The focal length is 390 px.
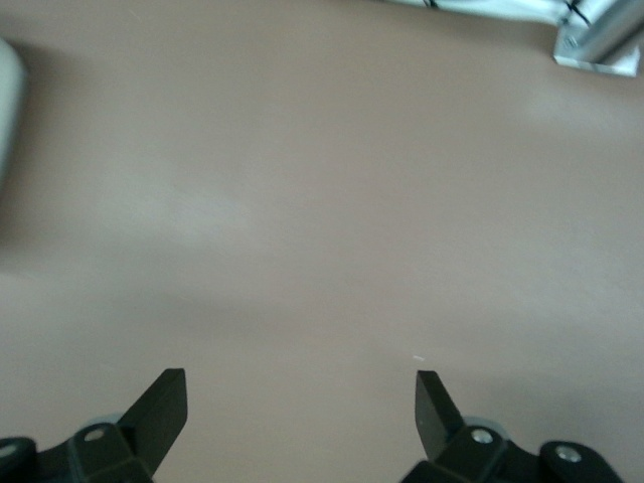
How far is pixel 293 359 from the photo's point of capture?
414 mm

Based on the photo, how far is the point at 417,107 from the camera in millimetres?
420

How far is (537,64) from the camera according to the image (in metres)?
0.412

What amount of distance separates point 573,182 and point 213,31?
42.7 cm

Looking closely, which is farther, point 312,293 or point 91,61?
point 91,61

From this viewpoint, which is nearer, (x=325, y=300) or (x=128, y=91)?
(x=325, y=300)

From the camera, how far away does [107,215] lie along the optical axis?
0.440 metres

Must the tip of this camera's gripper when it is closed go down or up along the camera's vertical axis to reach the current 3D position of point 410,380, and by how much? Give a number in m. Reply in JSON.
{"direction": "down", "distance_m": 0.078}

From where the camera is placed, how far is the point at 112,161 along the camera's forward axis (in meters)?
0.443

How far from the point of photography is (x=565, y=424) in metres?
0.387

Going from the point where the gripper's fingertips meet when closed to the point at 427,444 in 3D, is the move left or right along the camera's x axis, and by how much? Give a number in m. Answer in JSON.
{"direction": "right", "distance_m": 0.046}

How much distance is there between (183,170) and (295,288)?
0.182m

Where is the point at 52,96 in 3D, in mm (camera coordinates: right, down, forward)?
(-320, -176, 454)

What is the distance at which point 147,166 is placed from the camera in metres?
0.439

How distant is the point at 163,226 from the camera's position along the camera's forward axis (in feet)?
1.422

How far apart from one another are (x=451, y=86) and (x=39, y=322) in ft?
1.734

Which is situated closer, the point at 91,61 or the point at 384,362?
the point at 384,362

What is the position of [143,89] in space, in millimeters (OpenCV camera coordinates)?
(-209, -181, 446)

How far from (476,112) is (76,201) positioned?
1.498ft

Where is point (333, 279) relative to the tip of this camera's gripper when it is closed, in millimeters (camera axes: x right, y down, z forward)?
(19, -27, 251)

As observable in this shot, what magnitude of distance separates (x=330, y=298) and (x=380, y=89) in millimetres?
234

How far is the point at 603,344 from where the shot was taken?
1.276ft

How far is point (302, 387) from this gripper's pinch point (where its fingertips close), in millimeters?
262

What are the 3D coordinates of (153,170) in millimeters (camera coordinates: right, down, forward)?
(-194, -85, 439)

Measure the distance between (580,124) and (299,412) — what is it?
1.385 ft
